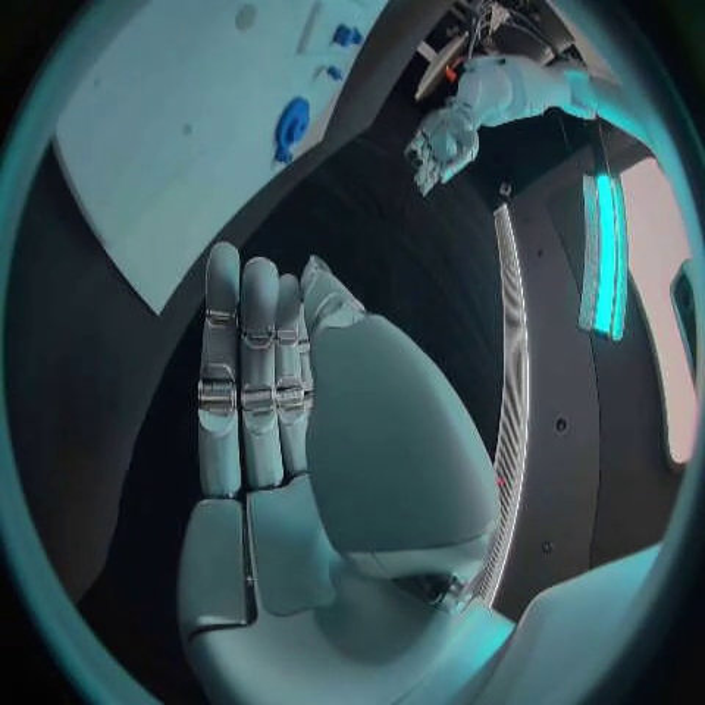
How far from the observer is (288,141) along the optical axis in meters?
0.212

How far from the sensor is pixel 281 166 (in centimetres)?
25.6

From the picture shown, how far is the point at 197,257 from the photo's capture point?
0.651 feet

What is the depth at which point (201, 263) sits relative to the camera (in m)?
0.203

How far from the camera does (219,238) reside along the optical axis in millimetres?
228

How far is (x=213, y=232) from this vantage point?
0.204 meters

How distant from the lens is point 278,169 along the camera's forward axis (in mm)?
256
